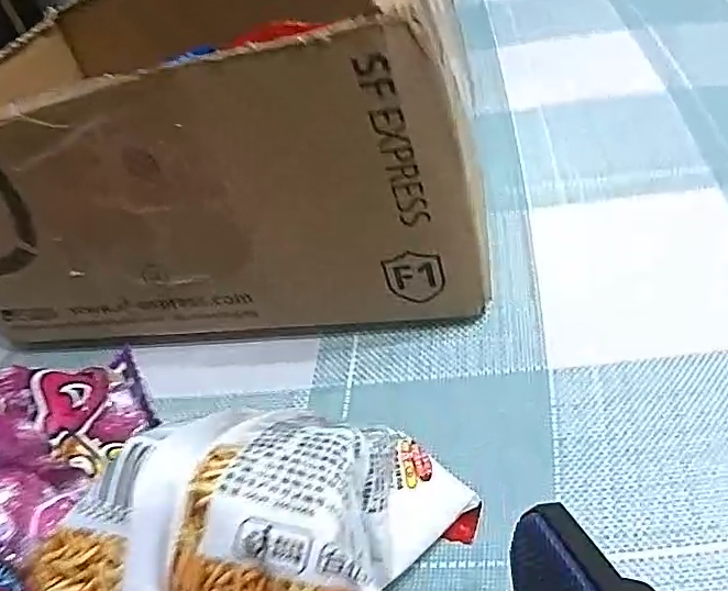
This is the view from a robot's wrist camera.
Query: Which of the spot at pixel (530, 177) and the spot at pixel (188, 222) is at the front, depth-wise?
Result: The spot at pixel (188, 222)
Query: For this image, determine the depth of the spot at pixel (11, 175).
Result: 22.3 cm
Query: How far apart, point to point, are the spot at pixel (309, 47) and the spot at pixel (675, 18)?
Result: 31.7 cm
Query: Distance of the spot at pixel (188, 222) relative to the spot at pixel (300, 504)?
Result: 13.5 cm
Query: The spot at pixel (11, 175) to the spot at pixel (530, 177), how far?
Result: 22.0 cm
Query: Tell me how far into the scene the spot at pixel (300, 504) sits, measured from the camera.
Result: 11.9 cm
